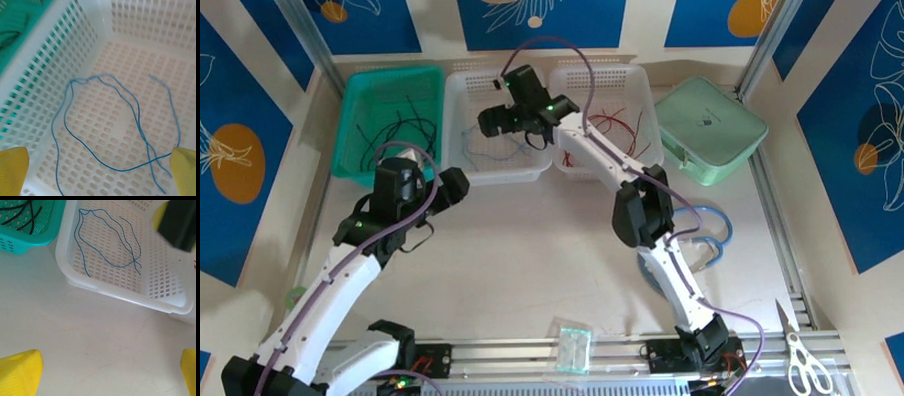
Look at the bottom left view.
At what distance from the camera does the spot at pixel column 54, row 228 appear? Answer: The spot at pixel column 54, row 228 sits about 20.5 cm away.
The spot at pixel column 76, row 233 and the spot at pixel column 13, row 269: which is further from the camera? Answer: The spot at pixel column 76, row 233 is farther.
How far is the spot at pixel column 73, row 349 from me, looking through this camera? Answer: The spot at pixel column 73, row 349 sits about 27.8 cm away.
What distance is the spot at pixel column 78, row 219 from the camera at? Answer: 34.4 cm from the camera.
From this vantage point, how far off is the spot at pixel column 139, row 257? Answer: The camera is 40.7 cm from the spot at pixel column 139, row 257.
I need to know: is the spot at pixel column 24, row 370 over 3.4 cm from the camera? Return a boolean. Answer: True
